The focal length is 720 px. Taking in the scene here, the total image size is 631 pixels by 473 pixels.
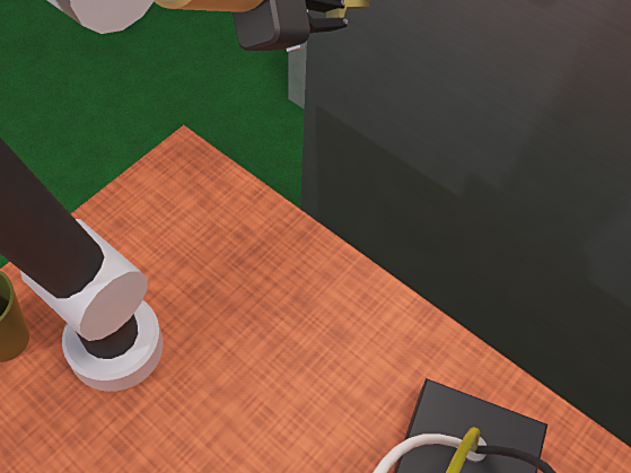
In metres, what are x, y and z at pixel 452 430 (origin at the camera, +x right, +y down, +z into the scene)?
(0.115, 0.165, 0.617)

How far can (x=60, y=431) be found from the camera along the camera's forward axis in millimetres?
635

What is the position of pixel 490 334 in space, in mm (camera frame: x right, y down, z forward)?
(274, 155, 1151)

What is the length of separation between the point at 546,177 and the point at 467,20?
8.06 inches

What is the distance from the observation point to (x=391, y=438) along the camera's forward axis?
646 mm

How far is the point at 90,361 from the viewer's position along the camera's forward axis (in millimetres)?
636

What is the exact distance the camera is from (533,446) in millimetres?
613

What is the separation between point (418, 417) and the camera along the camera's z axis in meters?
0.62

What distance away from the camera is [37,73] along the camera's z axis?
2161 mm

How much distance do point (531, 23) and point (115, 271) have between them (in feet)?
1.54

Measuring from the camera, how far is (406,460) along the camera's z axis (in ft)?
1.97

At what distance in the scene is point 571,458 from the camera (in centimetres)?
64.4

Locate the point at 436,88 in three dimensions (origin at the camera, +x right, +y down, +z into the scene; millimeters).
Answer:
(143, -176, 872)

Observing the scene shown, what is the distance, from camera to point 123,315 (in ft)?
1.89
